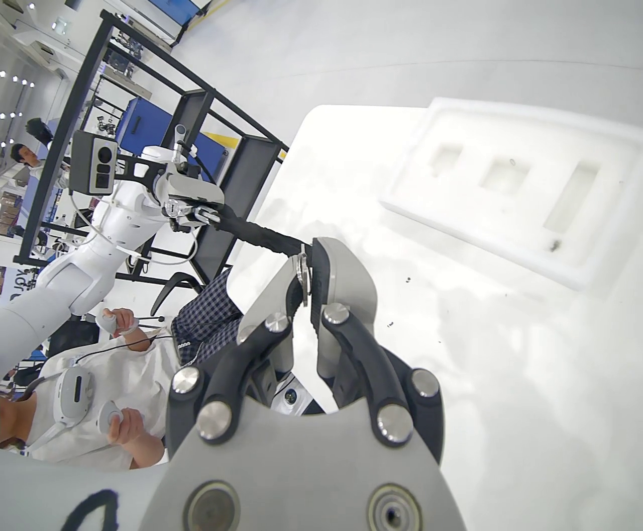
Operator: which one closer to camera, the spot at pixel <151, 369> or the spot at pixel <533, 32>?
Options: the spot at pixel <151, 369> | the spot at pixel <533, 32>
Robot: the spot at pixel <151, 369>
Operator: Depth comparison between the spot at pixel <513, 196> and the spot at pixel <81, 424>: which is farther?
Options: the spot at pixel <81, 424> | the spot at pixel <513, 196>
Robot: the spot at pixel <81, 424>
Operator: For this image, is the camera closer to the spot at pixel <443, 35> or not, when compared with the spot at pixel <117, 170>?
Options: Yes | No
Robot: No
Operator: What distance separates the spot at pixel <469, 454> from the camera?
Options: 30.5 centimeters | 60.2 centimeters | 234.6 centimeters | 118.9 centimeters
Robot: 30.5 centimeters
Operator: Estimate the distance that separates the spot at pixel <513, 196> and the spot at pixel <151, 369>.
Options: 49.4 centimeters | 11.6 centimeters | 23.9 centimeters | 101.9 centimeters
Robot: 101.9 centimeters
